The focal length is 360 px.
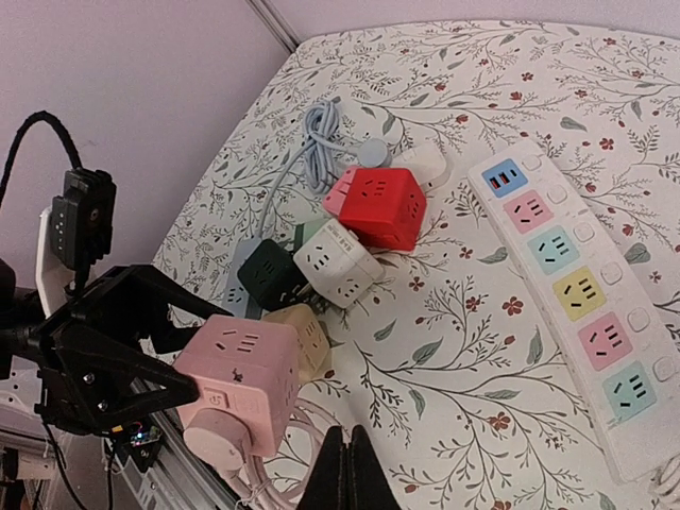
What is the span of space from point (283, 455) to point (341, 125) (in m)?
0.422

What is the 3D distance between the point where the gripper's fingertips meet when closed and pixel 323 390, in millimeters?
252

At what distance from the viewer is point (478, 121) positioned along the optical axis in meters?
0.380

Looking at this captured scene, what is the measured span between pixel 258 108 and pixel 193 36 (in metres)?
0.201

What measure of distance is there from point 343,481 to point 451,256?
28.2 cm

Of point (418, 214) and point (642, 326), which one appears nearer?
point (642, 326)

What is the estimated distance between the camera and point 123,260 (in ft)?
1.963

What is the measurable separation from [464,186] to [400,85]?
0.213 m

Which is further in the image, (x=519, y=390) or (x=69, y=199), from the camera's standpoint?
(x=519, y=390)

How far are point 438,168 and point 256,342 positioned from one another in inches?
10.22

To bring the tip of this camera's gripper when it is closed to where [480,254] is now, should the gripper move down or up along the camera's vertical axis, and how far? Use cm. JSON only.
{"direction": "up", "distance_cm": 5.2}

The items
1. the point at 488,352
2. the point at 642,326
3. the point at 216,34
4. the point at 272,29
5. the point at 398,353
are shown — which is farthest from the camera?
the point at 272,29

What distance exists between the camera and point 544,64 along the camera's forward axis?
1.207 ft

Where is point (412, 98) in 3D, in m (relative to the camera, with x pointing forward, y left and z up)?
(0.449, -0.096, 0.207)

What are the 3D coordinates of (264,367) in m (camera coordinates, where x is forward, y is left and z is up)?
(0.176, 0.039, -0.058)

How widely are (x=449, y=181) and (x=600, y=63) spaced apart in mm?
266

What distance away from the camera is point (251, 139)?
1.963ft

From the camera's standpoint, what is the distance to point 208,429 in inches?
6.25

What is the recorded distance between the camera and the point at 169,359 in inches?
18.02

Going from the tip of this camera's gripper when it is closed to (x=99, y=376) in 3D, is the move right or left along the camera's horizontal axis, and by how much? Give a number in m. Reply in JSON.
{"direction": "left", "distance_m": 0.136}

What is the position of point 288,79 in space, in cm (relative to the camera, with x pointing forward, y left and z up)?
(64.3, 10.2, 33.7)

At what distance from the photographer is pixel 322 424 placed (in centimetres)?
30.8

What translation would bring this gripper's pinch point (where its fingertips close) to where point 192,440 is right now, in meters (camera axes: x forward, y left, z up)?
(0.070, 0.080, -0.046)

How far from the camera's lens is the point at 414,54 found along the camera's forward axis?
49.4 cm

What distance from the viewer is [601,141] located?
293 mm

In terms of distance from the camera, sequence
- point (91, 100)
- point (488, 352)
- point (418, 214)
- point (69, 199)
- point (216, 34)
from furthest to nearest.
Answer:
point (216, 34) → point (91, 100) → point (418, 214) → point (488, 352) → point (69, 199)

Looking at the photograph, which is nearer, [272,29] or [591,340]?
[591,340]
